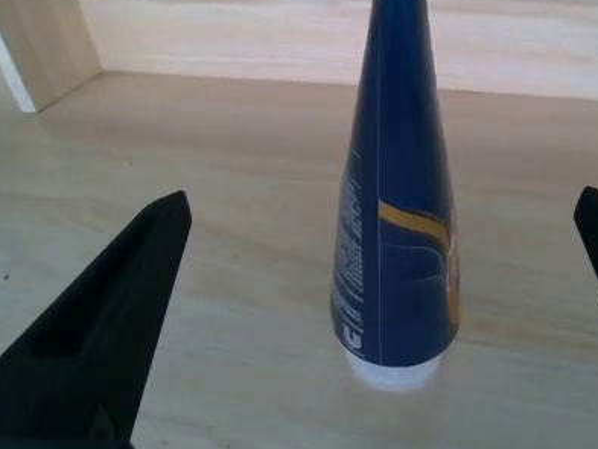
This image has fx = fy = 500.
- the point at (2, 108) to the point at (273, 329) straight line (cm): 41.1
- estimated depth of the point at (96, 113) (cm): 49.0
- distance from camera to the point at (253, 445) (cm): 21.5
- sensor-to-point at (580, 57) distance (cm): 39.4
- the point at (273, 329) farther than the point at (569, 385) by (cm): 4.6
- the point at (2, 108) observed depth (cm): 52.0
- camera-to-point at (159, 302) distance (cm): 10.5
